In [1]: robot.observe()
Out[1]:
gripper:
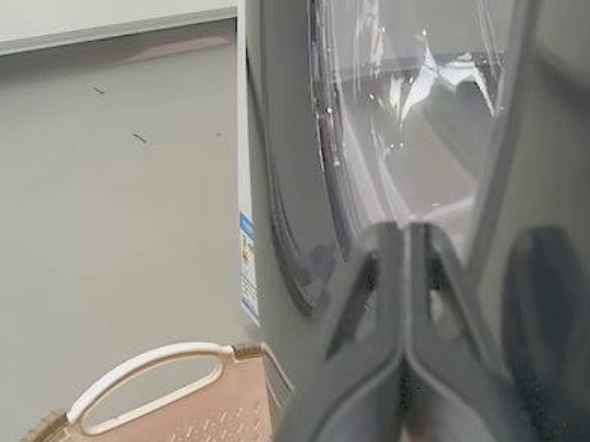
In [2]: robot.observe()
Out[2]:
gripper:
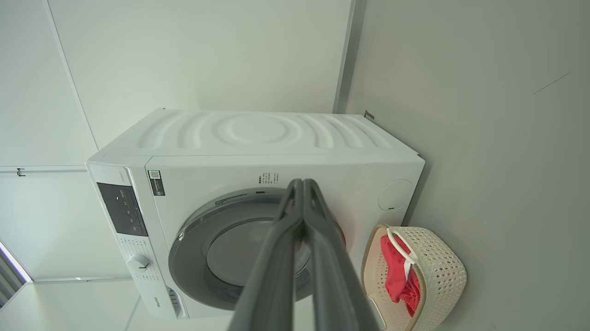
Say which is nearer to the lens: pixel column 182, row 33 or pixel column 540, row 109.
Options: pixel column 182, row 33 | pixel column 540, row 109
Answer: pixel column 540, row 109
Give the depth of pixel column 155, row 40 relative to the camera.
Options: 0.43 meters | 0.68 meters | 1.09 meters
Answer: 0.68 meters
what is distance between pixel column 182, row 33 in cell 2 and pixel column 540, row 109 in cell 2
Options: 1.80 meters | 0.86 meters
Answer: 0.86 meters
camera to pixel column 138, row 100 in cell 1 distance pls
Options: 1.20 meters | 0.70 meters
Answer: 1.20 meters
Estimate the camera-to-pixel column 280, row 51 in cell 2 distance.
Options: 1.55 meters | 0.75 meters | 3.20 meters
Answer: 0.75 meters
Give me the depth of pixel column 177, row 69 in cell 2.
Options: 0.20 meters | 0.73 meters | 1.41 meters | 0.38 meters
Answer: 0.73 meters
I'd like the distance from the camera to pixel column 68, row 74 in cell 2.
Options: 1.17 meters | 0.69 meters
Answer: 0.69 meters
